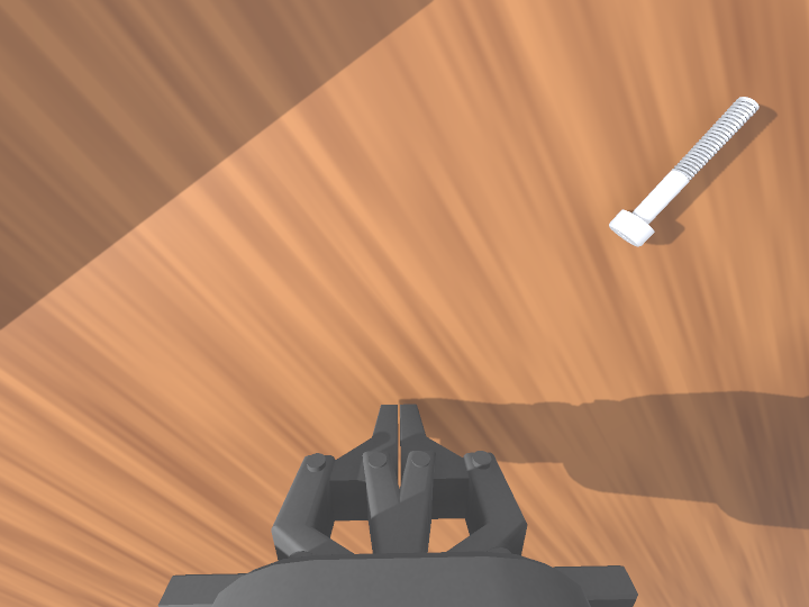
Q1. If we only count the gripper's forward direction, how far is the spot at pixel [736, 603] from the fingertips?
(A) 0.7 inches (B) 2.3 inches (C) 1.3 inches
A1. A

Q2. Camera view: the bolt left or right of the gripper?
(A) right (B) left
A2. A

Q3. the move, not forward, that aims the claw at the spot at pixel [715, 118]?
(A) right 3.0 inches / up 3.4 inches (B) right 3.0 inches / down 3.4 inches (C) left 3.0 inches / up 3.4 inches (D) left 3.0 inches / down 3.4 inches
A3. A

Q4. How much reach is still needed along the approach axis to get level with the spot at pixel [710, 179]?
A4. 0.3 inches

